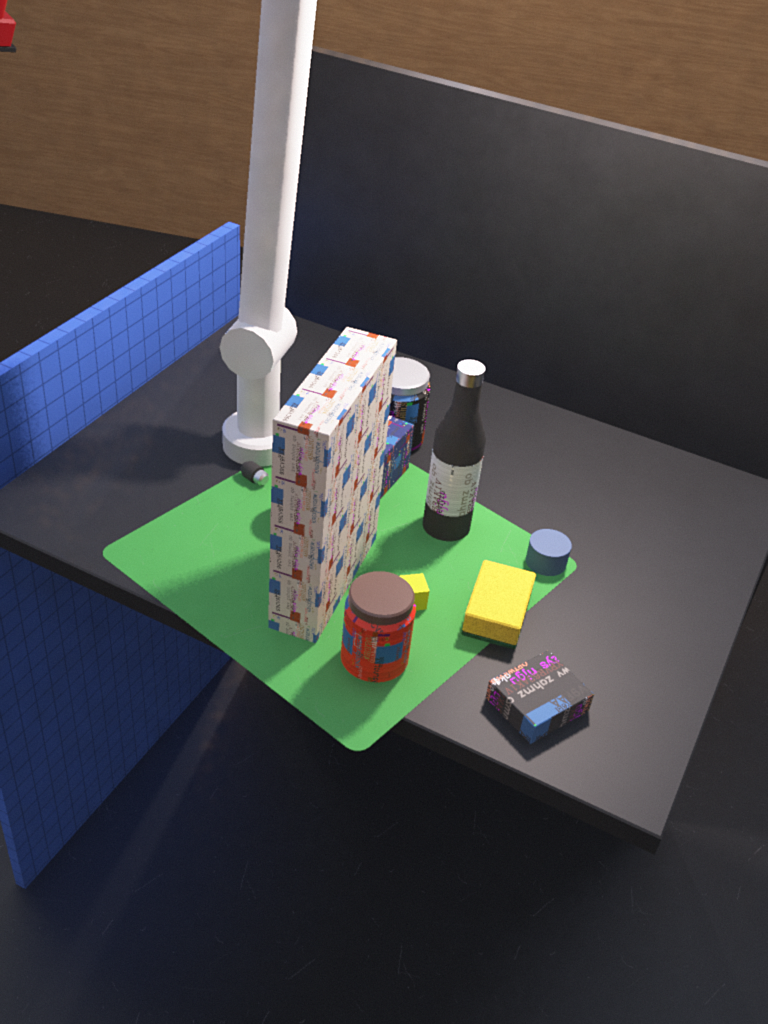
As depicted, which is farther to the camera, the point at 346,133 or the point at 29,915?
the point at 29,915

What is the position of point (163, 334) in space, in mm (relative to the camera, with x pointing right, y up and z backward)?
(-326, 262, -1593)

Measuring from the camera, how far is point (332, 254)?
1683 mm

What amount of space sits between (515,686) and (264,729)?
1.105 meters

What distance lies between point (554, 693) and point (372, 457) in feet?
1.039

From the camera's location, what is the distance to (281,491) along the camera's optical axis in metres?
1.053

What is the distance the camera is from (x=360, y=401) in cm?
106.3

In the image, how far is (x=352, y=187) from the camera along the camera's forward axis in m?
1.600

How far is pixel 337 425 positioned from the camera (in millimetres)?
1009

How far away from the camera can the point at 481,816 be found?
200.8 cm

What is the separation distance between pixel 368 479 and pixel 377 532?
0.480ft

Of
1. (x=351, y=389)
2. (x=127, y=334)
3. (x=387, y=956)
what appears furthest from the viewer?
(x=387, y=956)

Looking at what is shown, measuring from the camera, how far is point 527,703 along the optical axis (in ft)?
3.586

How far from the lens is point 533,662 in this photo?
113.7 centimetres

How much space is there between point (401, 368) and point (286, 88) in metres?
0.410

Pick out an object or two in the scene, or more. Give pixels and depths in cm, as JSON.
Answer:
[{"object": "box", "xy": [539, 696], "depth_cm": 110.2}, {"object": "cylinder", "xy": [548, 552], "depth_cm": 126.9}]

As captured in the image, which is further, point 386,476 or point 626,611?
point 386,476

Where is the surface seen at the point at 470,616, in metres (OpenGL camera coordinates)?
(0.094, -0.114, -1.175)
